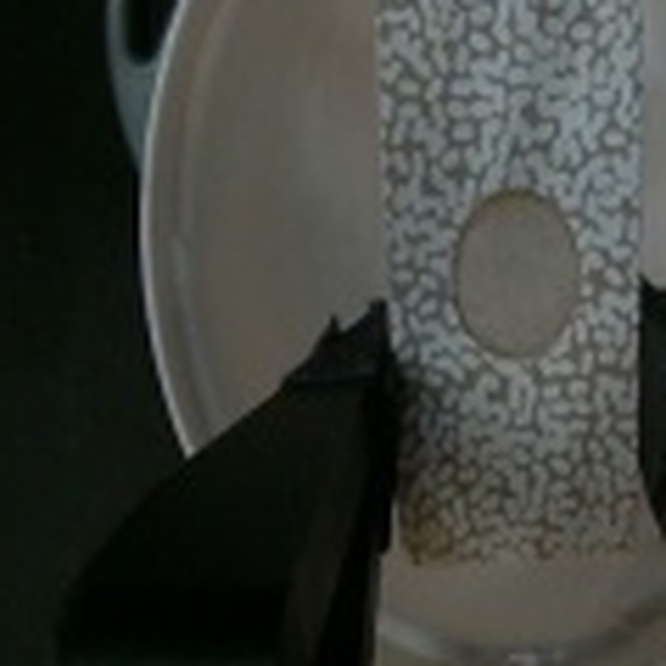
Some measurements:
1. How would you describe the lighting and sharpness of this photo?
The photo is dimly lit and rather blurry, with little fine detail.
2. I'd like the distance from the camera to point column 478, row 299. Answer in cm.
12.1 centimetres.
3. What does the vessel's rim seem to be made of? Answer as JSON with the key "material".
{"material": "metal"}
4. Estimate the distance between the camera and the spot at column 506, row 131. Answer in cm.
11.6 centimetres.
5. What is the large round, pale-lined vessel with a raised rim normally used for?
It looks like a pot or pan, which is normally used for cooking food.
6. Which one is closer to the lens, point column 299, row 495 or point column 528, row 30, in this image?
Point column 299, row 495.
